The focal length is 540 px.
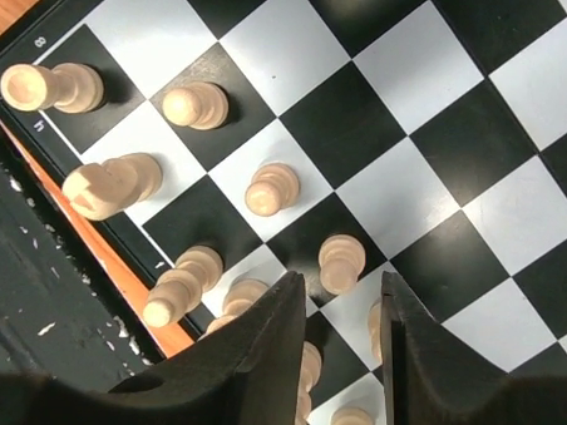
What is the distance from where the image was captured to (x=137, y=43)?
0.613ft

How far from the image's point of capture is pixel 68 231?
225 mm

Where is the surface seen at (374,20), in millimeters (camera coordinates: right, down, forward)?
(30, -62, 172)

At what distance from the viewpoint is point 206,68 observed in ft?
0.61

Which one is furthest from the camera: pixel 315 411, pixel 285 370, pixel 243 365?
pixel 315 411

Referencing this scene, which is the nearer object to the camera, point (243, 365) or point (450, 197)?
point (243, 365)

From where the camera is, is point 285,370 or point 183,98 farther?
point 183,98

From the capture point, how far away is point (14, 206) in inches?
8.86

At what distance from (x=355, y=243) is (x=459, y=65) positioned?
2.72 inches

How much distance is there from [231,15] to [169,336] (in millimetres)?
126

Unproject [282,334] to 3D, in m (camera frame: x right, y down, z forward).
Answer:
(0.000, 0.024, 0.106)

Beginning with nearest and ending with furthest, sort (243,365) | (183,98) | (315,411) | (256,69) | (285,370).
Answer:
(243,365), (285,370), (183,98), (256,69), (315,411)

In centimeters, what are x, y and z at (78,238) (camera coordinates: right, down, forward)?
(-7.9, 1.0, 22.6)

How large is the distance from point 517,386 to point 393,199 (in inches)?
6.12

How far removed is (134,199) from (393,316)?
10.5 centimetres

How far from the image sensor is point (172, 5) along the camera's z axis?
0.598 feet

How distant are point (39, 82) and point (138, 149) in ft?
0.13

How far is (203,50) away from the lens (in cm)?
18.4

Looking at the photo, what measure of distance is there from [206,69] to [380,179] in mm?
69

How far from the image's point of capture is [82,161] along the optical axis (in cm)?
19.9

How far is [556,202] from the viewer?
0.17 meters

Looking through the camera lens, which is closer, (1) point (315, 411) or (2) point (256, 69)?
(2) point (256, 69)

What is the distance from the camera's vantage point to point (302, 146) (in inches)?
7.30
